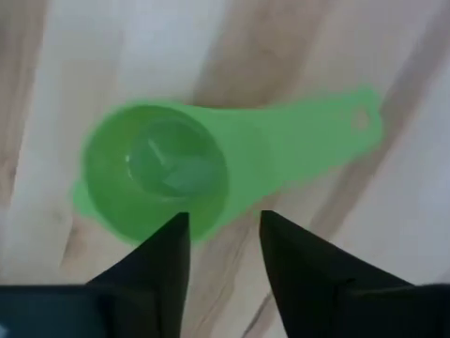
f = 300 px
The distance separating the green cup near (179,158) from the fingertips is 65 mm.
